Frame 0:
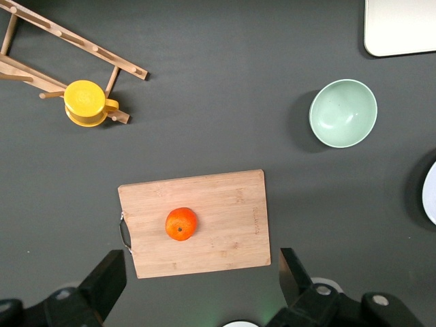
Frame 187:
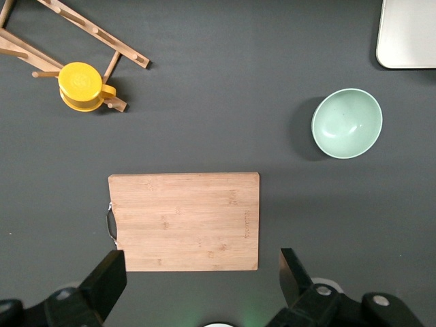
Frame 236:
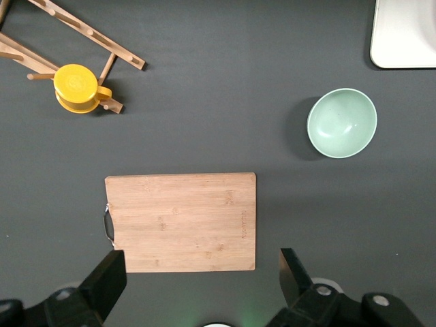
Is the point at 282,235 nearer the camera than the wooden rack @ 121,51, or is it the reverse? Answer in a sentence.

Between the point at 282,235 and the wooden rack @ 121,51, the one that comes first in depth is the wooden rack @ 121,51.

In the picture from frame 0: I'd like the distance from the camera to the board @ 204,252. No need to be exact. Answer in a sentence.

From where the picture was taken, the board @ 204,252 is about 25 in away.

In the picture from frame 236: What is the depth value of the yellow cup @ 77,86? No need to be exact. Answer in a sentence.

The yellow cup @ 77,86 has a depth from the camera of 17 in.

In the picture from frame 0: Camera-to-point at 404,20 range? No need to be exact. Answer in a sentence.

The camera sees the point at 404,20 at a depth of 21 in.

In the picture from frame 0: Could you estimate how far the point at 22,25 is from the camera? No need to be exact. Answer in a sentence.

The estimated depth of the point at 22,25 from the camera is 21 in.

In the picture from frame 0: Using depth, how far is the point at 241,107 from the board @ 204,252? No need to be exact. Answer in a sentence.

A straight line from the point at 241,107 to the board @ 204,252 would be 14 in long.

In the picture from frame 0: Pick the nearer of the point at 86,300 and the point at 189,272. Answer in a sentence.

Of the point at 86,300 and the point at 189,272, the shallower in depth is the point at 86,300.

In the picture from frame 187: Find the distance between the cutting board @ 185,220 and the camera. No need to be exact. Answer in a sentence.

The distance from the camera to the cutting board @ 185,220 is 23 in.

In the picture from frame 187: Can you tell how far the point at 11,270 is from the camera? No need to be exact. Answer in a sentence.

The distance from the camera to the point at 11,270 is 25 in.

